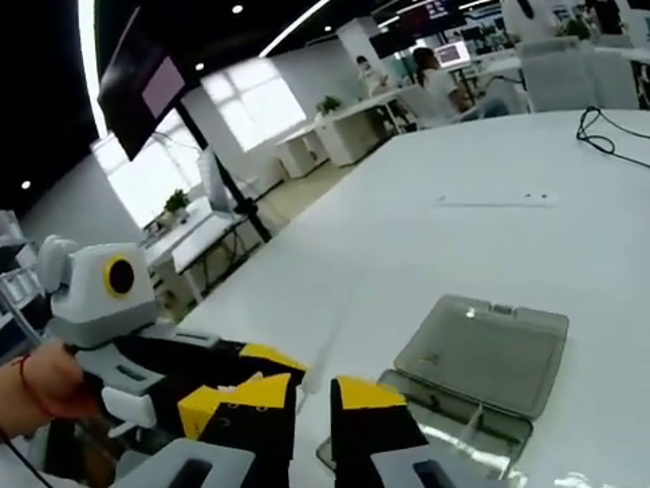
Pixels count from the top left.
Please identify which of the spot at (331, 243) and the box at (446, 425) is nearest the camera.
the box at (446, 425)
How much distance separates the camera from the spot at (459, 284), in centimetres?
roughly 36.0cm
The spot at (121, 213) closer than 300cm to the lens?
no
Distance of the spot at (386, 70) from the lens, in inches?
roughly 133.2in
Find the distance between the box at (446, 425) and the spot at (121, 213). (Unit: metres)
roughly 4.999m
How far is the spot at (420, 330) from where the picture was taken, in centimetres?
roughly 29.5cm
